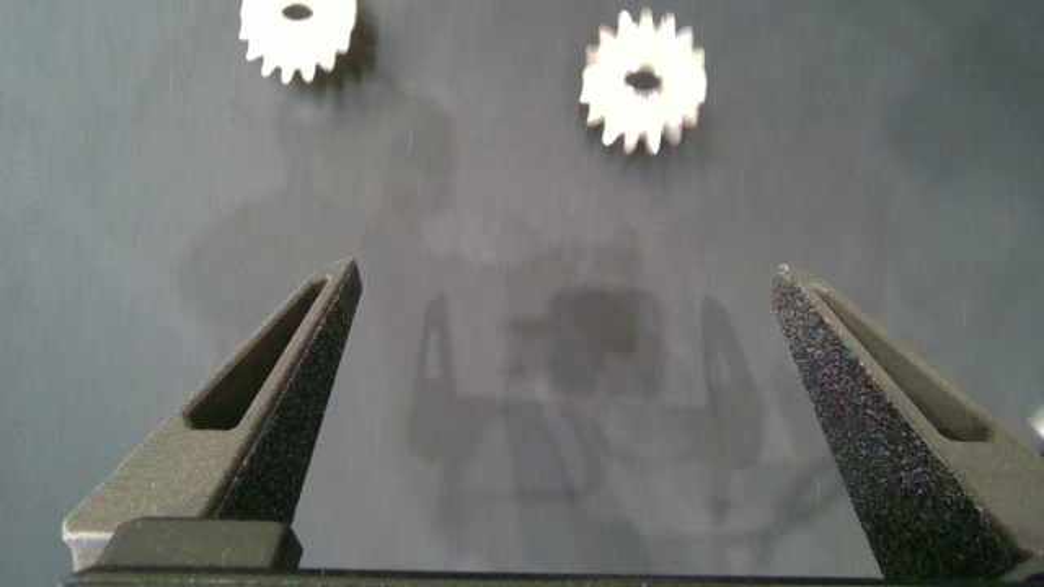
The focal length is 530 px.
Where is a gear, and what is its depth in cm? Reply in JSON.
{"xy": [643, 95], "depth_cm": 18.6}
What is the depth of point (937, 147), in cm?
20.3
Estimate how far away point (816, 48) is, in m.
0.205
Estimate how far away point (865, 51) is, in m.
0.205
